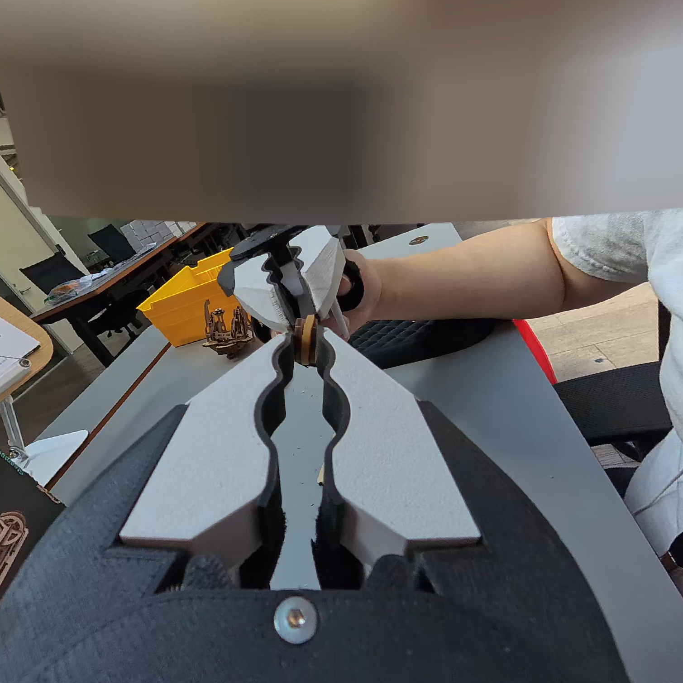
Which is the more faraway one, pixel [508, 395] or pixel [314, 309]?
pixel [508, 395]
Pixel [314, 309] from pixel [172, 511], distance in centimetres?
10.9
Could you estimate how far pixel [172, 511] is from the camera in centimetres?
6.4
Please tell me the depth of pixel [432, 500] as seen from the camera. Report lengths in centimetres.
7.0
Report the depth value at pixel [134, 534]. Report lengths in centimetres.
5.9
